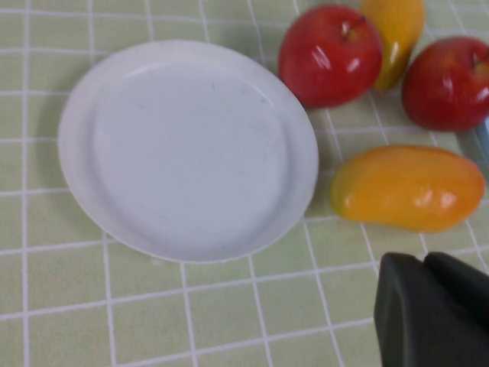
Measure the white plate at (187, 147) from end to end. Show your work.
Real size: about 18.5 cm
Opposite edges: (59, 151), (317, 151)
Size in pixels = 317 - 59 = 258 px
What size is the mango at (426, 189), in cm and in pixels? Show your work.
Real size: about 10.2 cm
Opposite edges: (335, 174), (481, 198)
Size in pixels = sqrt((481 - 335)^2 + (198 - 174)^2) = 148 px
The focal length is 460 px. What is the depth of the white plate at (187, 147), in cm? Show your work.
Depth = focal length * real size / size in pixels = 460 * 18.5 / 258 = 33.0 cm
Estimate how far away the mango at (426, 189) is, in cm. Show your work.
Depth = focal length * real size / size in pixels = 460 * 10.2 / 148 = 31.7 cm
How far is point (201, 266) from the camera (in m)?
0.31
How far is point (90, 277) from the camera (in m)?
0.29
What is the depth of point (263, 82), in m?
0.38
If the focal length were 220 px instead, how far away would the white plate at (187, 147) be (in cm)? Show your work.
Depth = focal length * real size / size in pixels = 220 * 18.5 / 258 = 15.8 cm
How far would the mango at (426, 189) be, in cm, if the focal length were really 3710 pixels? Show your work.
Depth = focal length * real size / size in pixels = 3710 * 10.2 / 148 = 255.7 cm
